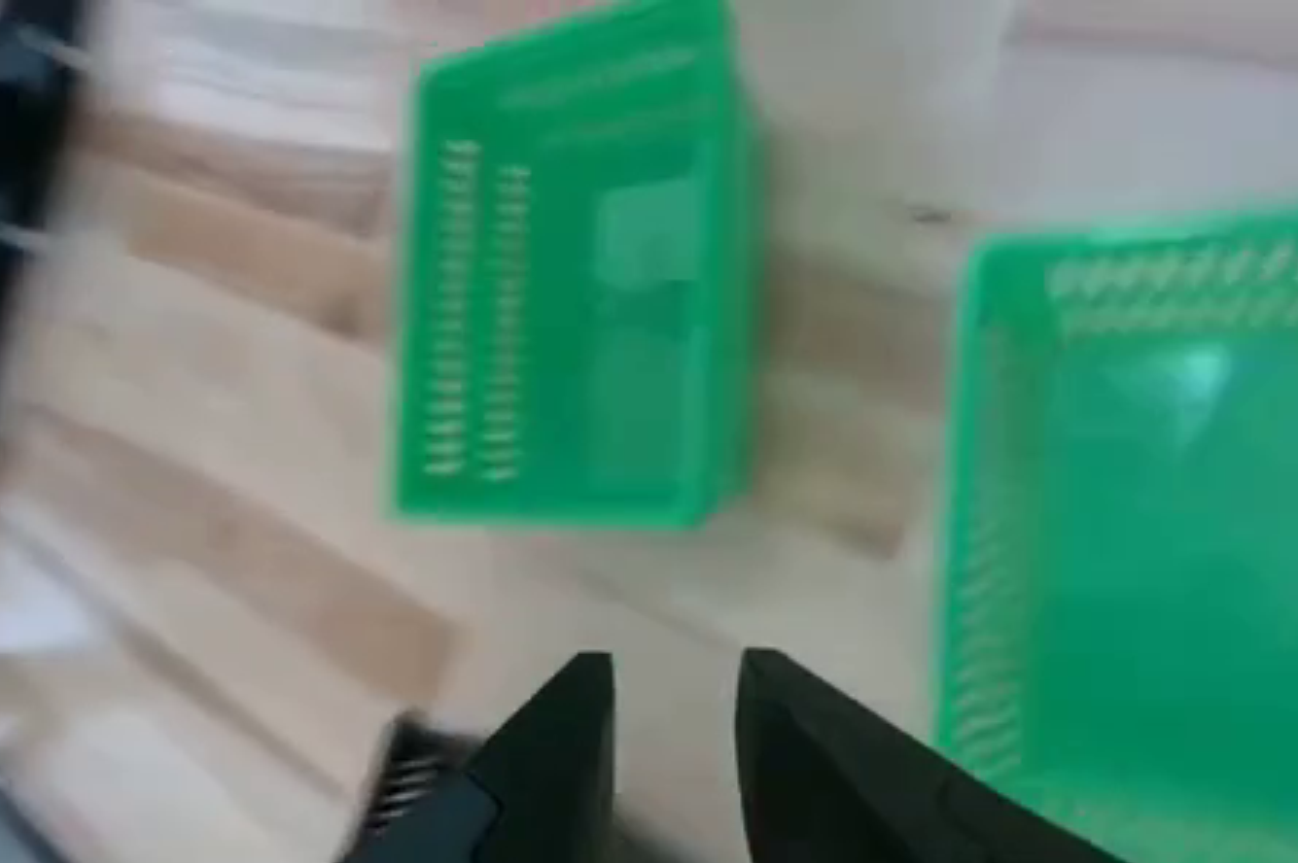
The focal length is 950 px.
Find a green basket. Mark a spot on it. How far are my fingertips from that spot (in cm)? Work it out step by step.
Where the fingertips would meet: at (680, 695), depth ≈ 10.9 cm
Green basket: at (581, 228), depth ≈ 34.9 cm
Forward = object depth − fingertip depth = 34.9 − 10.9 = 24.0 cm
Right of the fingertips ≈ -1.3 cm
Down from the fingertips ≈ -13.0 cm
Total distance = √(forward² + right² + down²) = √(24.0² + (-1.3)² + (-13.0)²) = 27.3 cm
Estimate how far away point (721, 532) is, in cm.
31.8
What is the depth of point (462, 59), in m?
0.300
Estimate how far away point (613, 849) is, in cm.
33.7
